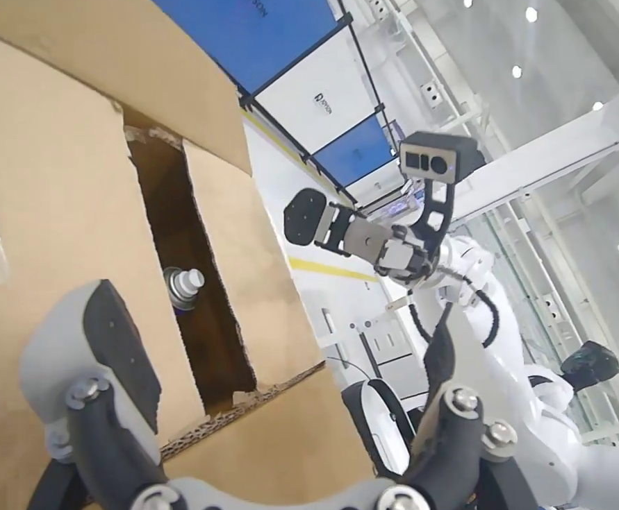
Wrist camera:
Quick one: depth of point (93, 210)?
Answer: 18.1 centimeters
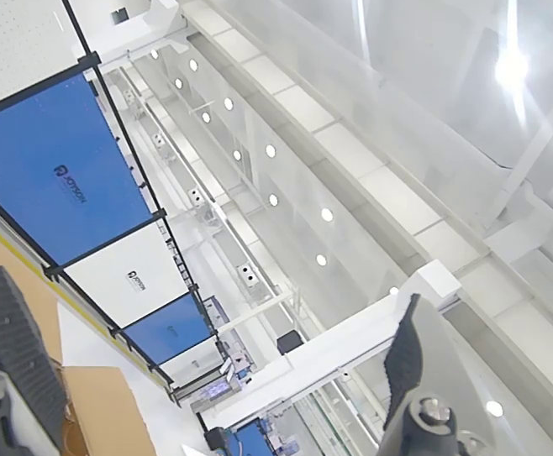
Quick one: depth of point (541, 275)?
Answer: 666.9 centimeters
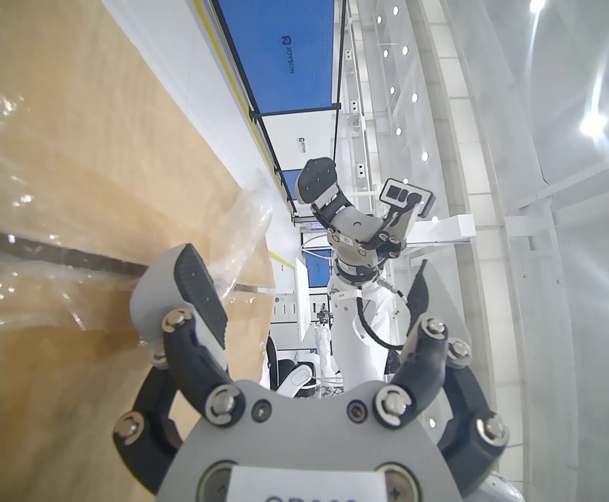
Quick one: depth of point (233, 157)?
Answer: 237.2 centimeters
